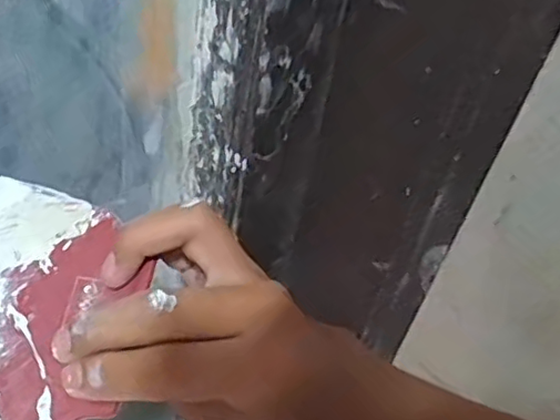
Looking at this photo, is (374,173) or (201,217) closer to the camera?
(201,217)

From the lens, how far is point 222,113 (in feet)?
1.505

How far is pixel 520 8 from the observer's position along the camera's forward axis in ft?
1.251

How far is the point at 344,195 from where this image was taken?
520 millimetres

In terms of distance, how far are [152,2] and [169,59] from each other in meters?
0.047

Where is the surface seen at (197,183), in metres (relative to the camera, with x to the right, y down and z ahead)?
(-0.067, -0.022, 0.517)

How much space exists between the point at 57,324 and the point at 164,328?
60 millimetres

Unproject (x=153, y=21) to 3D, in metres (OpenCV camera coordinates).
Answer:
(-0.083, -0.122, 0.414)

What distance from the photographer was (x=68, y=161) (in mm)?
427

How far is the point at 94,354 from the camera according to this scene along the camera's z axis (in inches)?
9.39

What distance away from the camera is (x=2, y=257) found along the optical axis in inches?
11.12

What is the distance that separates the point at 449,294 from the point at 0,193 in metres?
0.324

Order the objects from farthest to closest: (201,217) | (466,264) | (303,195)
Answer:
(303,195) → (466,264) → (201,217)

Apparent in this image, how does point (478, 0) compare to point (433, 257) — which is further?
point (433, 257)

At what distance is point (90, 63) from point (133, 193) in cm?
12.4

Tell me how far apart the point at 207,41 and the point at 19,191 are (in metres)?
0.196

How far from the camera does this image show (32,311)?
26.6 centimetres

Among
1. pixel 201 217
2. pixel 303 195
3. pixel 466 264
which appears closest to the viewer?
pixel 201 217

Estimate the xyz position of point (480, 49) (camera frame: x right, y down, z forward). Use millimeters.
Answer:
(111, -91, 403)

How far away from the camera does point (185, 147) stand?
49.8 cm

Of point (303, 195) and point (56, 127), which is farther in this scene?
point (303, 195)

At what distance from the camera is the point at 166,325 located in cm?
23.5

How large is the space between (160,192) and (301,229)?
0.129m
